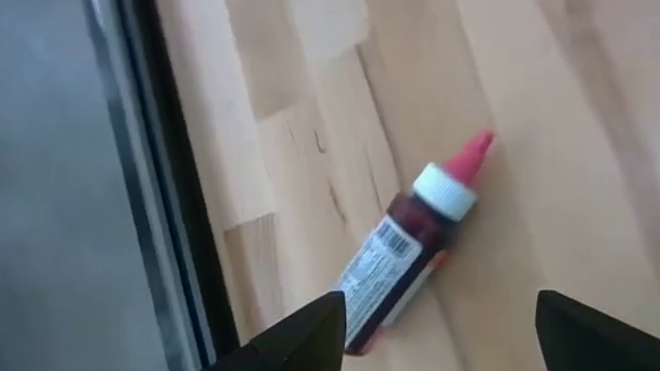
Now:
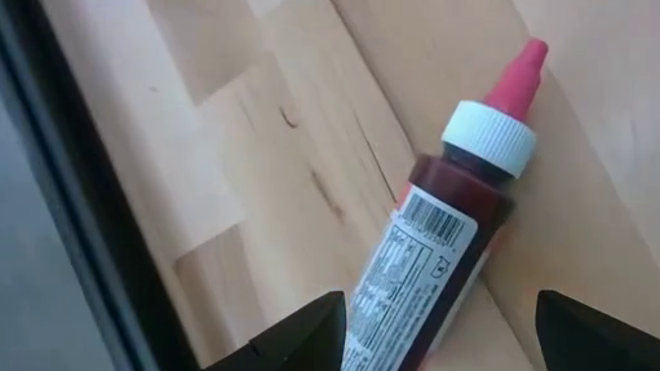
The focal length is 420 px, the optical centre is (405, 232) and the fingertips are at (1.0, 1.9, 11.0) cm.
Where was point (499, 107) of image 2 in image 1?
[452, 174]
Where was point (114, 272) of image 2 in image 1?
[183, 232]
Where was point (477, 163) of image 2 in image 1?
[431, 207]
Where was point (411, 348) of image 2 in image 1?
[368, 319]
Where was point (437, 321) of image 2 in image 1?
[388, 305]
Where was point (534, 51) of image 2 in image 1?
[483, 139]
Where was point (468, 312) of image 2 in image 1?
[418, 304]
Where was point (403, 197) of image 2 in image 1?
[380, 219]
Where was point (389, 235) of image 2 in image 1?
[366, 244]
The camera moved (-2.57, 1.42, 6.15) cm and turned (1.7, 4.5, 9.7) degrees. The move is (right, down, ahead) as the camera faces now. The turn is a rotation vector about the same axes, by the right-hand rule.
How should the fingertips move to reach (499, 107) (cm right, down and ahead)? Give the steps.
In image 1: (452, 174)
Lens distortion: small
With the camera's turn undone = (452, 174) rotated by (-1.7, -4.5, -9.7) degrees = (410, 183)
Disparity in x = 410 - 499 = -89 px
Pixels from centre = 410 - 405 = 5 px
Depth = (focal length · move right - pixels from centre · move ahead) / disparity = (420 · (-2.57) - 5 · 6.15) / (-89) = (-1079.4 - 30.75) / (-89) = -1110.15 / (-89) = 12.5 cm
Right of the camera = (x - centre x) · depth / focal length = (499 - 405) · 12.5 / 420 = 2.8 cm
Down from the camera = (y - centre y) · depth / focal length = (107 - 232) · 12.5 / 420 = -3.7 cm
Offset = (right, down, depth) - fingertips = (2.8, -3.7, 12.5) - (1.0, 1.9, 11.0) = (1.8, -5.6, 1.5) cm
Between the fingers? no
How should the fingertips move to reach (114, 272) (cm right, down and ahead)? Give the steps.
In image 1: (183, 232)
Lens distortion: small
With the camera's turn undone = (183, 232) rotated by (-1.7, -4.5, -9.7) degrees = (143, 287)
Disparity in x = 143 - 114 = 29 px
Pixels from centre = 143 - 405 = -262 px
Depth = (focal length · move right - pixels from centre · move ahead) / disparity = (420 · (-2.57) - (-262) · 6.15) / 29 = (-1079.4 - (-1611.3)) / 29 = 531.9 / 29 = 18.3 cm
Right of the camera ≈ -12.9 cm
Down from the camera ≈ 1.7 cm
Offset = (right, down, depth) - fingertips = (-12.9, 1.7, 18.3) - (1.0, 1.9, 11.0) = (-13.9, -0.2, 7.3) cm
Between the fingers? no
